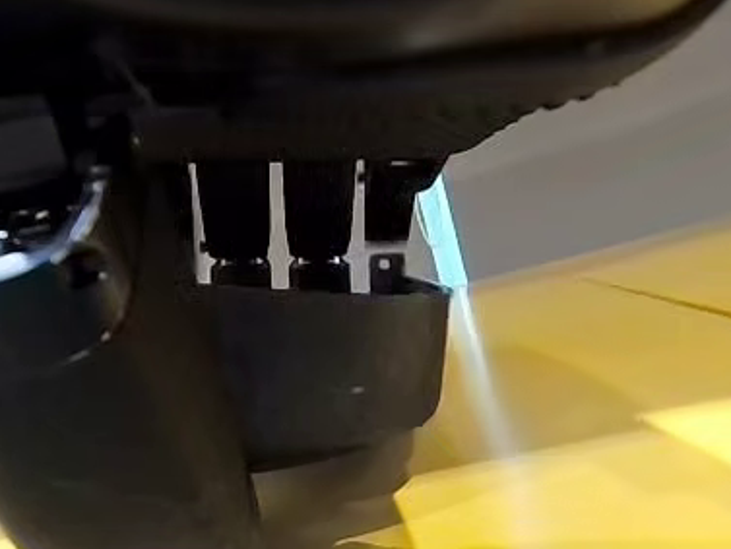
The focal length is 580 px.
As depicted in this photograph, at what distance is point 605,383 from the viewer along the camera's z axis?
0.573ft

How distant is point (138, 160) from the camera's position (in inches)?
2.38

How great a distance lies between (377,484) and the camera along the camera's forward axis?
0.462ft

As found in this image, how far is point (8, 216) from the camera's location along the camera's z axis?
0.181 feet

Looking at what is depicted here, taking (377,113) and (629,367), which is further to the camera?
(629,367)

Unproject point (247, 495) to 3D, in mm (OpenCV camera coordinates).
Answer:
(-16, 31, 78)

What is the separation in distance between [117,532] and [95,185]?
0.129ft

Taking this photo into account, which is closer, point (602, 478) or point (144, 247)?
point (144, 247)

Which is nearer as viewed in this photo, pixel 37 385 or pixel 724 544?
pixel 37 385

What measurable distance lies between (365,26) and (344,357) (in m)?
0.07

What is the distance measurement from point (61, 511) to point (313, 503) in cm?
8.6

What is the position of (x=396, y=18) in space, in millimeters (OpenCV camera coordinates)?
(2, -20, 50)

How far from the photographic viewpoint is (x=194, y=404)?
0.212 ft

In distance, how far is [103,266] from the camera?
52mm

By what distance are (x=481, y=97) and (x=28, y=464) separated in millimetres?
60

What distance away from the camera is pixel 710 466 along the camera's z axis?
13.4 centimetres

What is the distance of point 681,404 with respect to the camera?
0.15m

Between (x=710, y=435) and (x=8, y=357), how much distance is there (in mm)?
146

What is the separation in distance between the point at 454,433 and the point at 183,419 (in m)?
0.11

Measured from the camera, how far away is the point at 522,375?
0.651 feet

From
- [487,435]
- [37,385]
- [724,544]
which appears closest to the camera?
[37,385]

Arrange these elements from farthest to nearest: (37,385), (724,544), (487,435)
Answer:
(487,435), (724,544), (37,385)

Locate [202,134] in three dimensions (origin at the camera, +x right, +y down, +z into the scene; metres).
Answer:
(-0.018, -0.015, 0.063)
